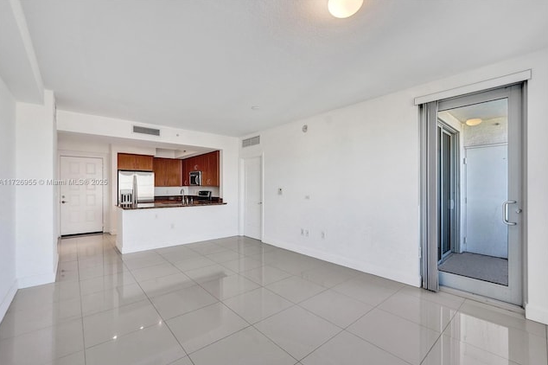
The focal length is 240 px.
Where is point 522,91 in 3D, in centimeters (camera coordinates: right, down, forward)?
(265, -97, 257)

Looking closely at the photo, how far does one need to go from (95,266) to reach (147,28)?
12.5ft

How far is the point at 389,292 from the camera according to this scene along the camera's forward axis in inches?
120

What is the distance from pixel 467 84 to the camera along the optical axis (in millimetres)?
2836

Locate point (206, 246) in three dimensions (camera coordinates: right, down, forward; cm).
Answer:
(-151, 141, 533)

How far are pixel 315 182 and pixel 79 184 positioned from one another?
634cm

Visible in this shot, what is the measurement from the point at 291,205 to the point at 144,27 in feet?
12.4

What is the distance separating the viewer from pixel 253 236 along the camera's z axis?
20.0ft

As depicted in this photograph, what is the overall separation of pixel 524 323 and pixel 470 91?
249 centimetres

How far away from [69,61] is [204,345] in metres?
3.17

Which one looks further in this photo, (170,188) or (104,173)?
(170,188)

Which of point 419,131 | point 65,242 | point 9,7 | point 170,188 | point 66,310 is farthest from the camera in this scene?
point 170,188

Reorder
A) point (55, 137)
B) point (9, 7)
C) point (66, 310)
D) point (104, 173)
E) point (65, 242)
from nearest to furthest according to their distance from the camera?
1. point (9, 7)
2. point (66, 310)
3. point (55, 137)
4. point (65, 242)
5. point (104, 173)

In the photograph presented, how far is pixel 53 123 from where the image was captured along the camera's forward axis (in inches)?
134

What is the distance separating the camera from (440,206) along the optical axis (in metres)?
3.25

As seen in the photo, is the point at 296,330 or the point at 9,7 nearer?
the point at 9,7

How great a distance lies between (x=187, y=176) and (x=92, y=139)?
323 cm

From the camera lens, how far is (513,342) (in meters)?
2.08

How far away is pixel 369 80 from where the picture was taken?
3038mm

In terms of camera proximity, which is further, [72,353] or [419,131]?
[419,131]

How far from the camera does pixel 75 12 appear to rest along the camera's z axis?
1.85 meters

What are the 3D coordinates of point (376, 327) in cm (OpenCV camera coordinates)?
(99, 140, 232)

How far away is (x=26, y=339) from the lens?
209cm
